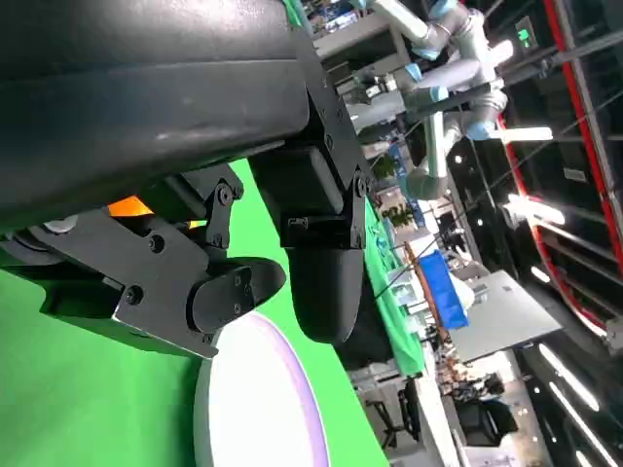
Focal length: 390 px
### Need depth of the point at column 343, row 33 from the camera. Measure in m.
6.10 meters

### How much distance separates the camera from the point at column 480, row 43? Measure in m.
1.69 meters

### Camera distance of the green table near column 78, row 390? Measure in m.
0.18 meters

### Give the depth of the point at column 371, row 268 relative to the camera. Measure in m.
1.03 meters

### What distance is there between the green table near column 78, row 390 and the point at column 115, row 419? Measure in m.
0.03 meters

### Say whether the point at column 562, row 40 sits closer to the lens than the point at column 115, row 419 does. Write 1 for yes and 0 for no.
0

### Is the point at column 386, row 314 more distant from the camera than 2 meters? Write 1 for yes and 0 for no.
0

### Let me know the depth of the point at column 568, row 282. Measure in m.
5.38 meters

